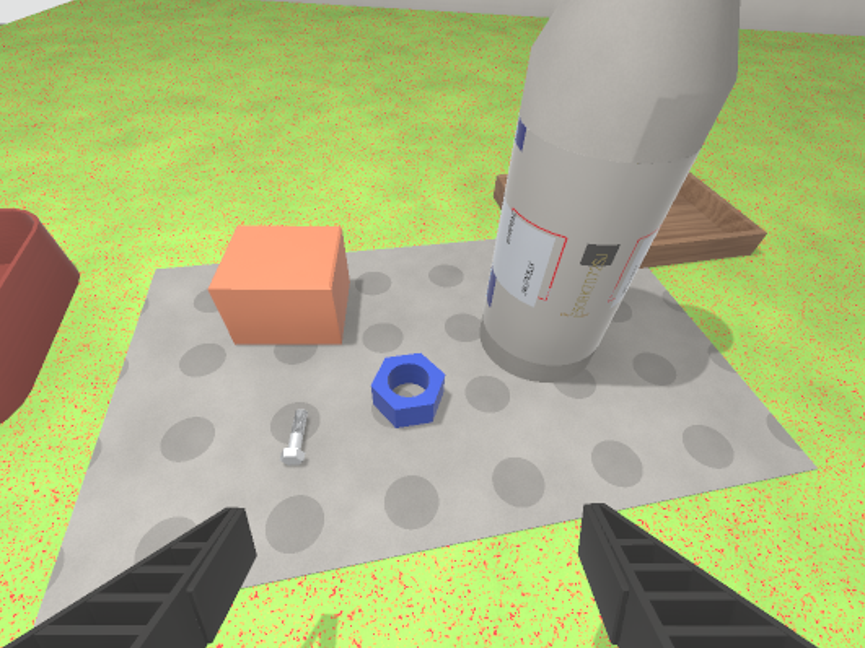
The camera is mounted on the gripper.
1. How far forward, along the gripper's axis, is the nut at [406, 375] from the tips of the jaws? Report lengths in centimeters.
11.5 cm.
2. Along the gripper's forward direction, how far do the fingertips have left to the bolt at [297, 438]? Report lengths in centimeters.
Looks like 7.9 cm.
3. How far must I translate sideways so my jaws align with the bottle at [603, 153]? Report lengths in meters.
0.059 m to the right, approximately.
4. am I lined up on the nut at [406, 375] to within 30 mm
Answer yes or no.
Yes
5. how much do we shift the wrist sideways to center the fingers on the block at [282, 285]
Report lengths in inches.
Around 2.8 in to the left.
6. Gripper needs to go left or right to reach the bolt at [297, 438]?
I'm going with left.
